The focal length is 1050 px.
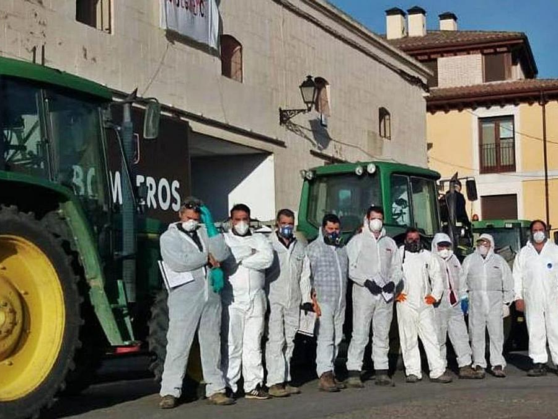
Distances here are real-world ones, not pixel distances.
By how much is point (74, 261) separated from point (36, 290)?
0.58 m

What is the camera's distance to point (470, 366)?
1215 centimetres

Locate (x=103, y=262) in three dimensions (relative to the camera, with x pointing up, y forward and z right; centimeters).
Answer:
(-47, 922, -153)

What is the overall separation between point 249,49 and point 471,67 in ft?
66.7

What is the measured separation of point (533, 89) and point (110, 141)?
29.7 meters

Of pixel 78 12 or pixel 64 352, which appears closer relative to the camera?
pixel 64 352

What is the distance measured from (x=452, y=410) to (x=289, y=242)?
264 cm

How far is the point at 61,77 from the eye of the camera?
353 inches

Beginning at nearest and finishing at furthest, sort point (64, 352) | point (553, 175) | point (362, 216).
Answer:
point (64, 352) → point (362, 216) → point (553, 175)

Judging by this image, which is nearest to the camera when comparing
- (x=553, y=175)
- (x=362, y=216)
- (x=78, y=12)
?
(x=362, y=216)

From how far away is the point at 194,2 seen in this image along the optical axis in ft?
61.8

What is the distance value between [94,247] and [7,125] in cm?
128

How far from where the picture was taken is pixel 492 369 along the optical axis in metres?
12.3

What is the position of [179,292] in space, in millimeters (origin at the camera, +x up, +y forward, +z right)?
(-741, 9410, -887)

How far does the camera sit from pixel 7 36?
560 inches

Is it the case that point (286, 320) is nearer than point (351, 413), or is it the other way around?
point (351, 413)

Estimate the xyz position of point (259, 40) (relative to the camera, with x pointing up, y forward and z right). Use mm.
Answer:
(3429, 21409, -397)

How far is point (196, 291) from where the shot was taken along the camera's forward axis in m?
9.44

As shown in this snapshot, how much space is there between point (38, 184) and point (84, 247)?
794 mm

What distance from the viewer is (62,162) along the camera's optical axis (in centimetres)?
894

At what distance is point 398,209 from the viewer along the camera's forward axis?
13.4 m

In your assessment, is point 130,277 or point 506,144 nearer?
point 130,277

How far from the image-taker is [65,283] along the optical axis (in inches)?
333
